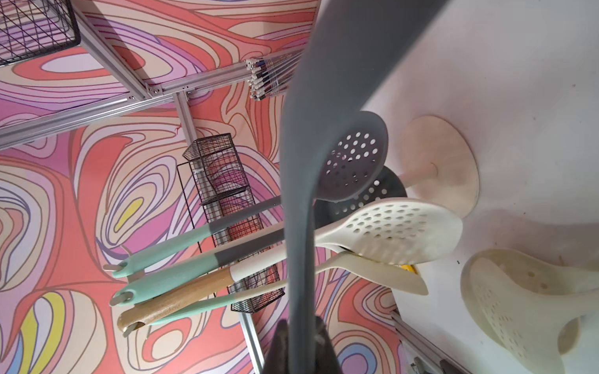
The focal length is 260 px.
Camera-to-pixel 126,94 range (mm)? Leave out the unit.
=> 682
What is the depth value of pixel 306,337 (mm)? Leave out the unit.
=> 70
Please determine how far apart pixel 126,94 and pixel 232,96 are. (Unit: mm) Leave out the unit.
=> 269
